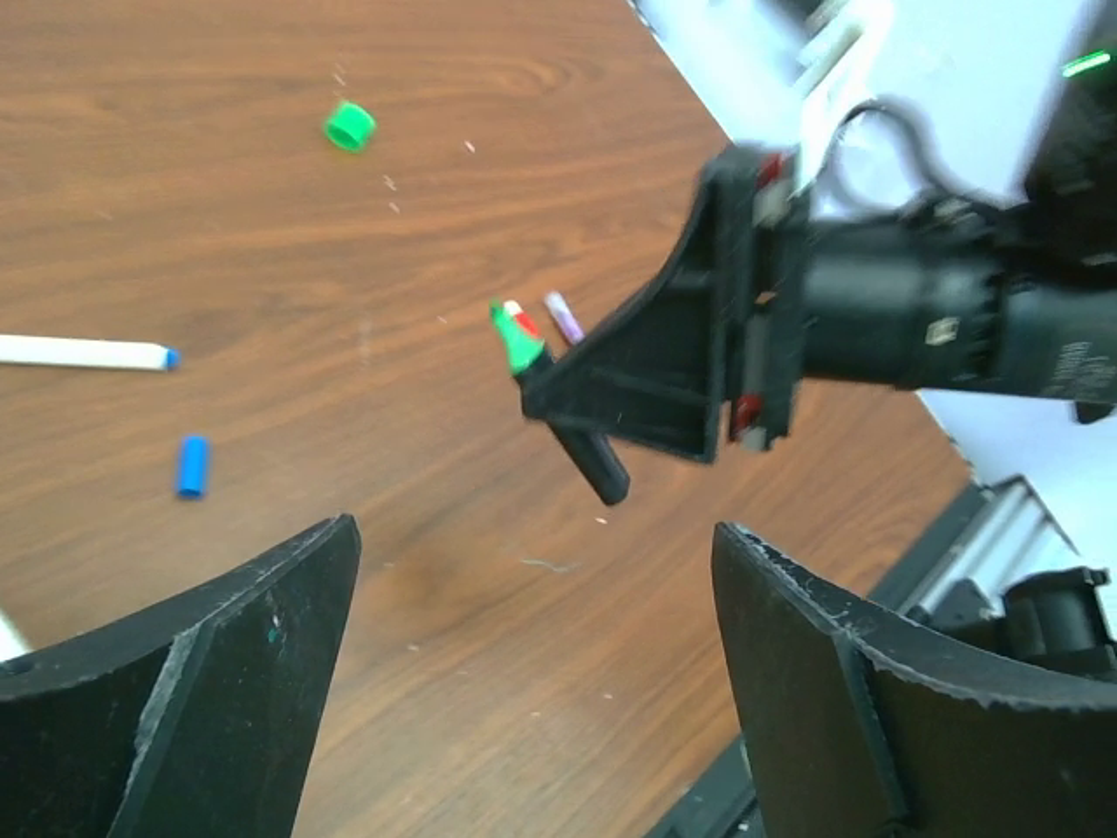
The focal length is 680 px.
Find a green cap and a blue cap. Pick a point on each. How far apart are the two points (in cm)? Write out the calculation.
Green cap: at (351, 123), depth ≈ 49.1 cm
Blue cap: at (196, 446), depth ≈ 34.9 cm
Gap across the image ≈ 23.3 cm
Depth gap = 49.1 − 34.9 = 14.2 cm
Straight-line distance = √(gap across the image² + depth gap²) = √(23.3² + 14.2²) = 27.3 cm
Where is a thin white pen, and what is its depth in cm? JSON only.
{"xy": [561, 313], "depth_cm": 51.3}
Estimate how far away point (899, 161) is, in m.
0.713
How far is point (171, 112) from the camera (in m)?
0.441
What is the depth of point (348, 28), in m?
0.556
